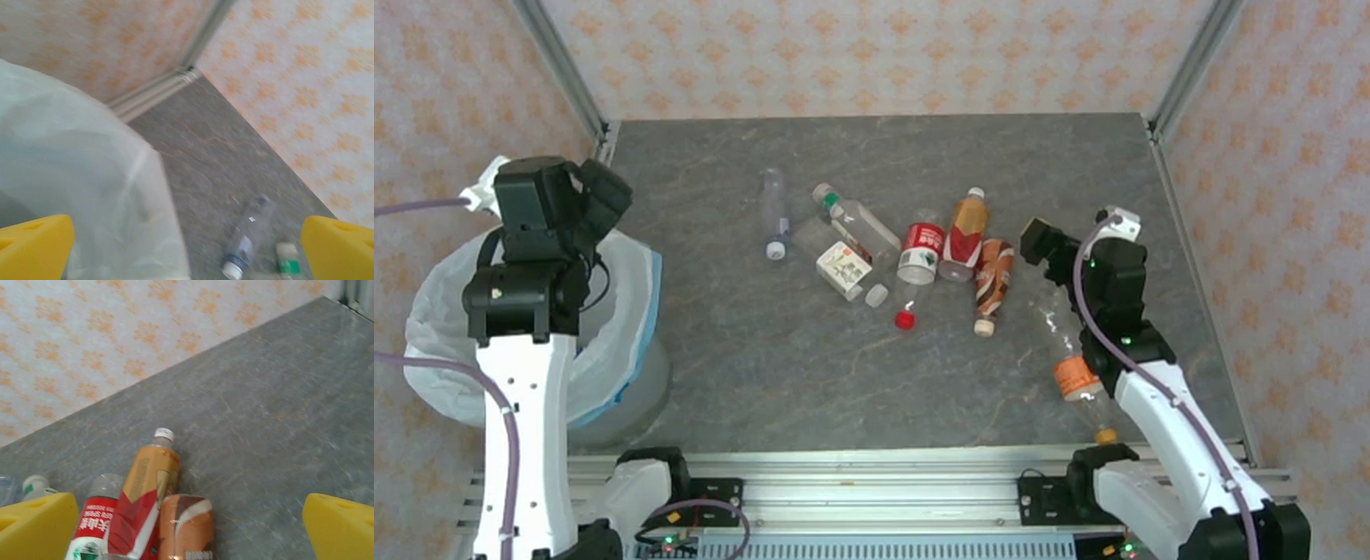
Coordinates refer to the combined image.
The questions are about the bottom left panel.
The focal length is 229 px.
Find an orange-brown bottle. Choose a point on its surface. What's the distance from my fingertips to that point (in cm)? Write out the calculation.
Where the fingertips would meet: pixel (190, 503), depth ≈ 9.3 cm
Orange-brown bottle: pixel (186, 527), depth ≈ 23.1 cm
Ahead = object depth - fingertip depth = 23.1 - 9.3 = 13.8 cm
Right of the fingertips ≈ -0.4 cm
Down from the fingertips ≈ 7.6 cm
Distance = √(ahead² + right² + down²) = √(13.8² + (-0.4)² + 7.6²) = 15.8 cm
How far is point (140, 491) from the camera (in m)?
0.28
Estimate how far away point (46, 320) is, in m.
0.45
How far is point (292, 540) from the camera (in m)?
0.24
